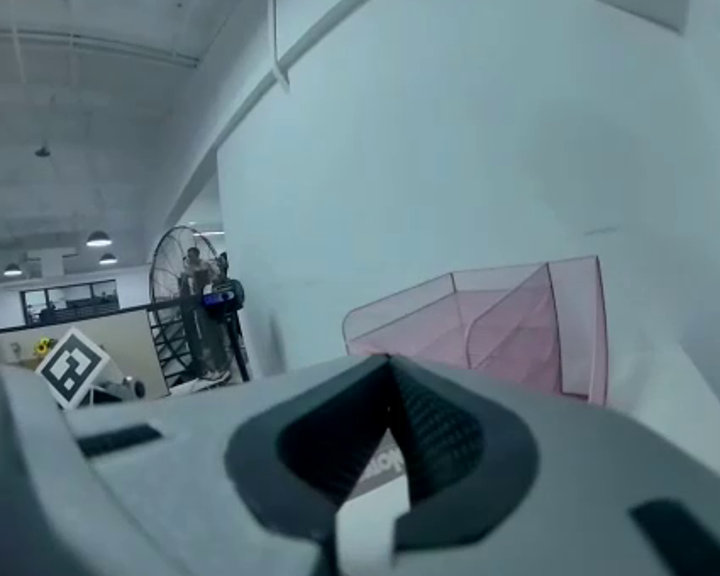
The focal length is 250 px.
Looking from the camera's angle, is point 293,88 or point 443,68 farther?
point 293,88

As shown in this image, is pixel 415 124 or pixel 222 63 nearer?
pixel 415 124

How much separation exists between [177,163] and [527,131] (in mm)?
3388

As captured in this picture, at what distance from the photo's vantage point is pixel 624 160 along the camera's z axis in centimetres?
32.2

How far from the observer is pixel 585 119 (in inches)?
13.73

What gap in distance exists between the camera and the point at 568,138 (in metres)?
0.39

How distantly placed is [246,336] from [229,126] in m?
1.43

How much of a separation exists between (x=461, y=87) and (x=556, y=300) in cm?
59.4

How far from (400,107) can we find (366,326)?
0.66m

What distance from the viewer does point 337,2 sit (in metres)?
0.63

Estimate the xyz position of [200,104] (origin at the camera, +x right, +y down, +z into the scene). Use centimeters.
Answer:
(-150.6, -154.2, 176.9)

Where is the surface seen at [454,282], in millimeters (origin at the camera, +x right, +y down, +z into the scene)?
(219, -9, 570)

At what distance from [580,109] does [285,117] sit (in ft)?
3.91

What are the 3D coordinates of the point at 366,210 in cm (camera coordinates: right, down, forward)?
(1.9, -25.9, 83.6)

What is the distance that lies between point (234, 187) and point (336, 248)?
104.2 centimetres

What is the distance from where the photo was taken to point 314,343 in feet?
4.02

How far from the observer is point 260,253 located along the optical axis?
141.9 centimetres

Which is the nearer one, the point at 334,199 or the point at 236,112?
the point at 334,199

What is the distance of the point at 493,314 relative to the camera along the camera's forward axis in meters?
0.26

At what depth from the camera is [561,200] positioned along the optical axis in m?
0.44

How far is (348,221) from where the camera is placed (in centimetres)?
90.5

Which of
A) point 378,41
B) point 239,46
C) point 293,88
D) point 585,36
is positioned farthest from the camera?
point 239,46

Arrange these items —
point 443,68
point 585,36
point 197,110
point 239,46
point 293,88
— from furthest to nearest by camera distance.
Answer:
1. point 197,110
2. point 239,46
3. point 293,88
4. point 443,68
5. point 585,36
